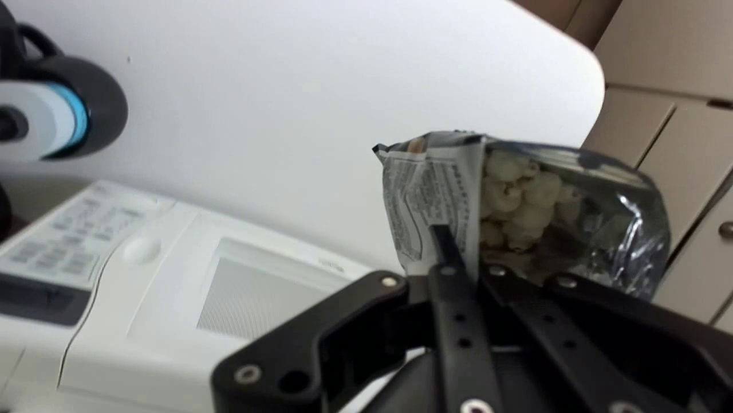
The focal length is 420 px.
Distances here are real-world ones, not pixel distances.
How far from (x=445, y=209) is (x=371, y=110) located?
17.08 inches

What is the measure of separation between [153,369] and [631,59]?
126.6cm

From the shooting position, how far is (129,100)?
0.502 metres

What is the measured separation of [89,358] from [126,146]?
0.291 m

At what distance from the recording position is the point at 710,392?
89mm

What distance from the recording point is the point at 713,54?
35.66 inches

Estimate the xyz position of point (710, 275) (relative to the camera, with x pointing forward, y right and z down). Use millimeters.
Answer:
(748, 608, 119)

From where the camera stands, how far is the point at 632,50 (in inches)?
43.81

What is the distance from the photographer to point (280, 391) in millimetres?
85

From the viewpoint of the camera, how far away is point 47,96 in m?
0.376

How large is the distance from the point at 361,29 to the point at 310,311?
0.487m

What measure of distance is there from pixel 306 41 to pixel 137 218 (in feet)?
0.939

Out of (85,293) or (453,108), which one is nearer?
(85,293)

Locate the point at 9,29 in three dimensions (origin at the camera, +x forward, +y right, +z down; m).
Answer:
(0.408, -0.348, -0.173)

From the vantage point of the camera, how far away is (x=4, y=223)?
1.620ft

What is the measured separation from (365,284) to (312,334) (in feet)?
0.084

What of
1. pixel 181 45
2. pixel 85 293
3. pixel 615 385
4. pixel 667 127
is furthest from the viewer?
pixel 667 127

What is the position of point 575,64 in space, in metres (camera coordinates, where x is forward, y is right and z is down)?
(0.590, 0.290, -0.202)

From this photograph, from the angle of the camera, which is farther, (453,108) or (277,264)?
(453,108)

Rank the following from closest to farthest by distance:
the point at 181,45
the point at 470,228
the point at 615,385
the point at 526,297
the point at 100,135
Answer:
the point at 615,385 < the point at 526,297 < the point at 470,228 < the point at 100,135 < the point at 181,45

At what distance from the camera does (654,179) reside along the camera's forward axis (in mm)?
917

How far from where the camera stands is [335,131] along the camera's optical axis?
566mm

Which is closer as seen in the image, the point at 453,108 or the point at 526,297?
the point at 526,297
